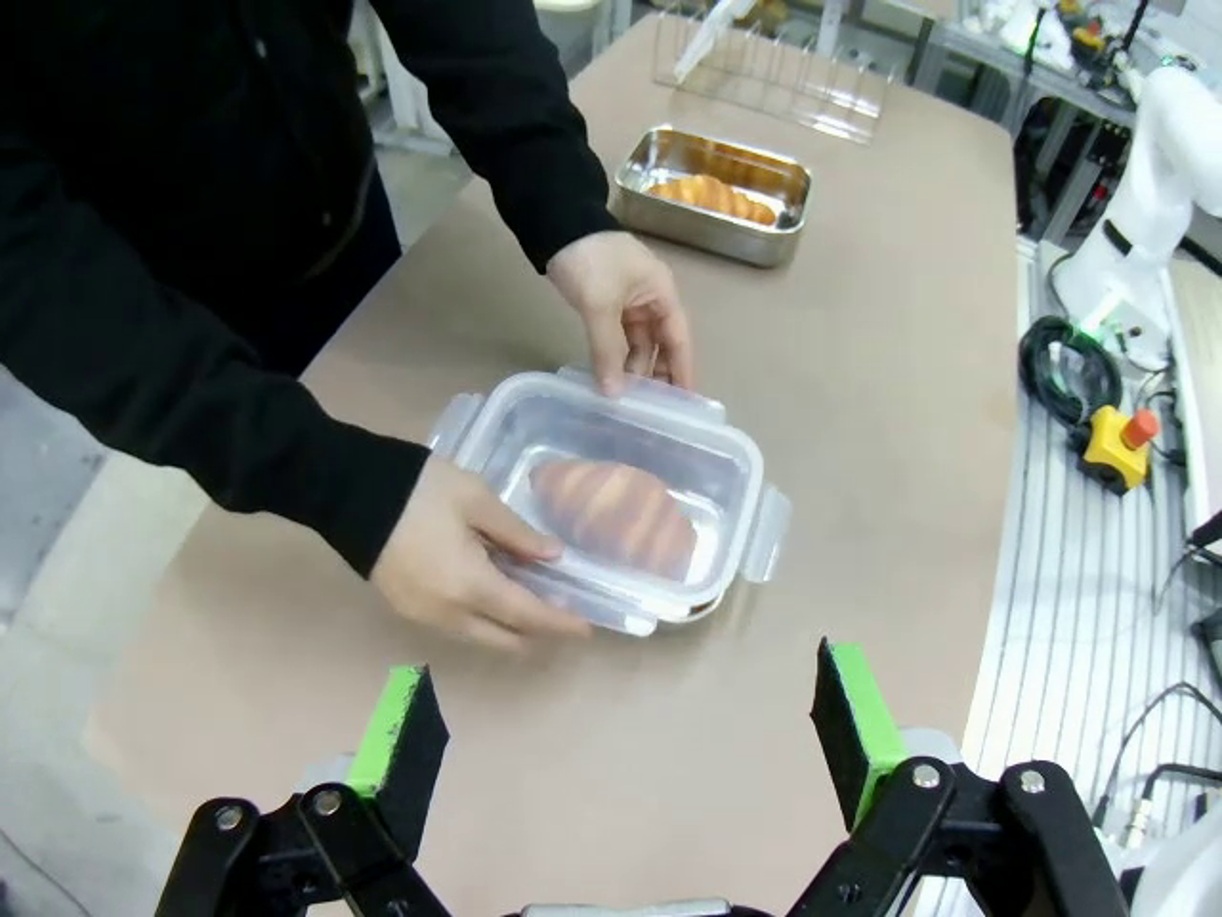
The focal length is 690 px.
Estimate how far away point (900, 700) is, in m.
0.441
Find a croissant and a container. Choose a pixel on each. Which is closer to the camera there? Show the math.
Croissant: at (613, 511), depth ≈ 43.5 cm
Container: at (541, 419), depth ≈ 48.5 cm
Compare the depths: 43.5 < 48.5
Answer: croissant
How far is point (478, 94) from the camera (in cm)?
42.2
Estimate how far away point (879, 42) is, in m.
2.249
